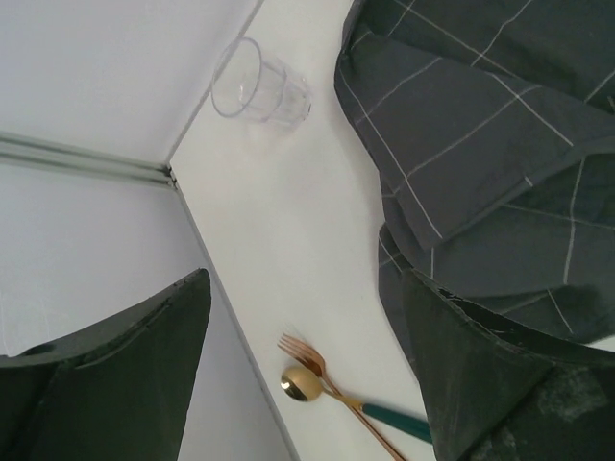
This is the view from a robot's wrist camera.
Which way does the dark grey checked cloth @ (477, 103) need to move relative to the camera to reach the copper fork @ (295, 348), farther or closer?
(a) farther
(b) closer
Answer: a
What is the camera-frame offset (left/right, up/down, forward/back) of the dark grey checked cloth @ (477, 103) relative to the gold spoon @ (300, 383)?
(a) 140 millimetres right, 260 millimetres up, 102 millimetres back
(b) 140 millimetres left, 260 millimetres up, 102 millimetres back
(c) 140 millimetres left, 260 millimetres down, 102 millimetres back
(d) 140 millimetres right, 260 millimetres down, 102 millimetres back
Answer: a
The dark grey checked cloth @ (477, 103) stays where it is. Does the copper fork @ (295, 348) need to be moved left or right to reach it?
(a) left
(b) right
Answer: b
